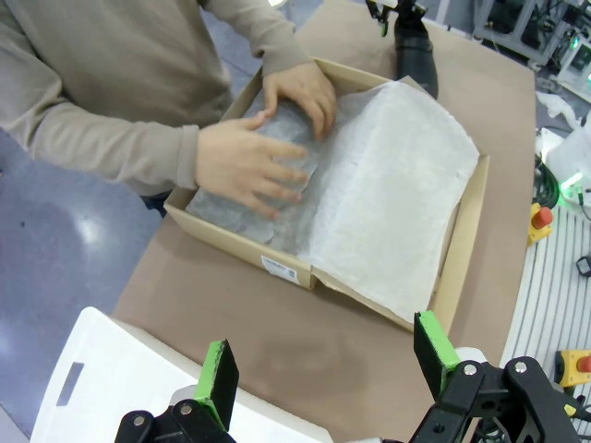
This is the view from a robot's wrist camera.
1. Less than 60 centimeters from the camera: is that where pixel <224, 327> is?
Yes.
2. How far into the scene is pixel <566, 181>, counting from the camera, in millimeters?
630 millimeters.
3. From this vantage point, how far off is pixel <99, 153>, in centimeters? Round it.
38 centimeters.
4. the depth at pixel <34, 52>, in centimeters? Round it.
34 centimeters.
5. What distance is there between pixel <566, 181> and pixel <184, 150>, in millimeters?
840 millimeters.
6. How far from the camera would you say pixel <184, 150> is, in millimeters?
390 millimeters.
